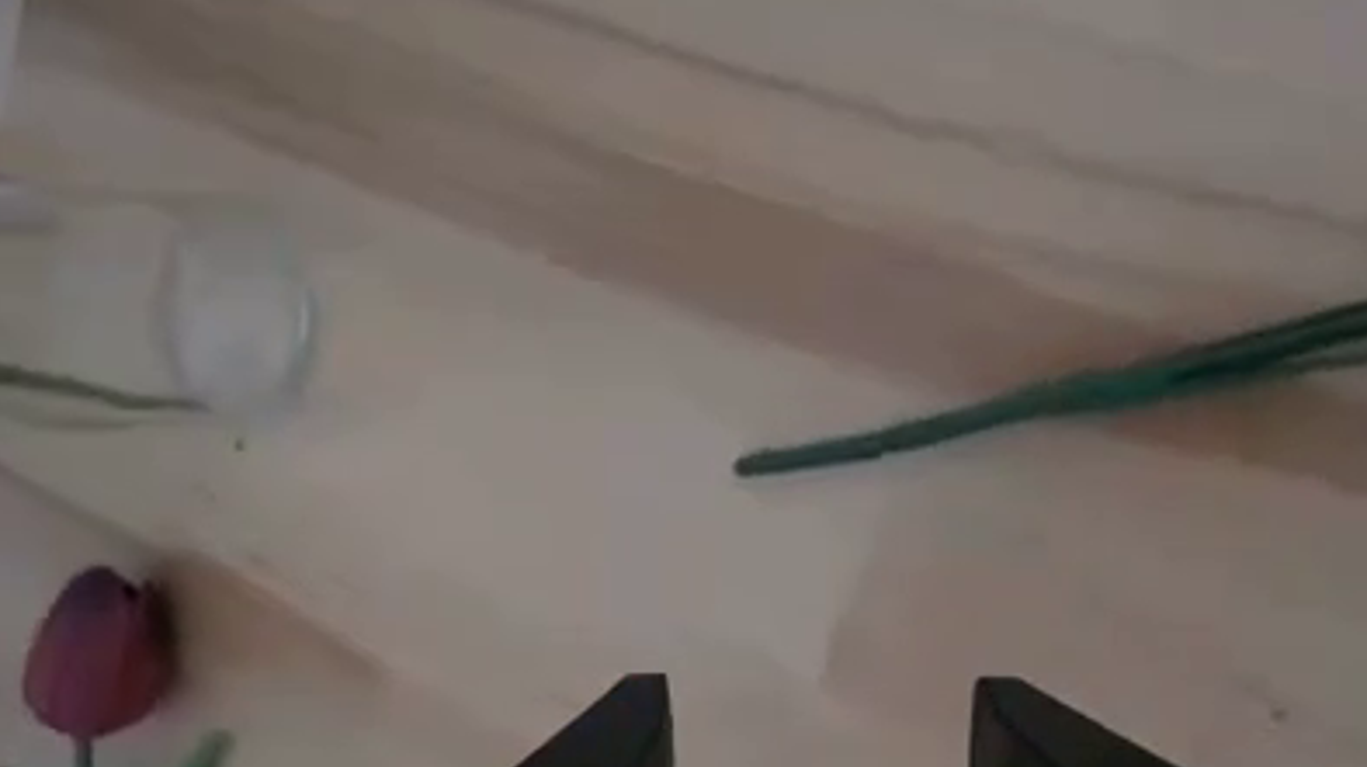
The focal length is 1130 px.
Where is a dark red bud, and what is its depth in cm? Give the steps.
Pixel: (102, 654)
Edge pixels: (66, 735), (139, 589)
Apparent size = √((139 − 66)² + (735 − 589)²) = 163 px
Actual size ≈ 4.1 cm
Distance = focal length × actual size ÷ apparent size = 1130 × 4.1 ÷ 163 = 28.4 cm
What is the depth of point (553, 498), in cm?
26.2
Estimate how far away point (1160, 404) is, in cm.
21.1
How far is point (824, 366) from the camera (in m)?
0.234
